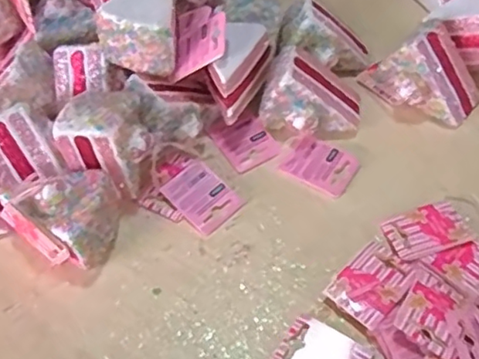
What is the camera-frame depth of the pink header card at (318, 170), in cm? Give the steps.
Opposite edges: (286, 150), (350, 183)
Actual size across the line of sight ~ 6.2 cm
Size in the image = sqrt((350 - 286)**2 + (183 - 150)**2) = 72 px
Focal length ~ 600 px
Depth = focal length * actual size / size in the image = 600 * 6.2 / 72 = 51.7 cm
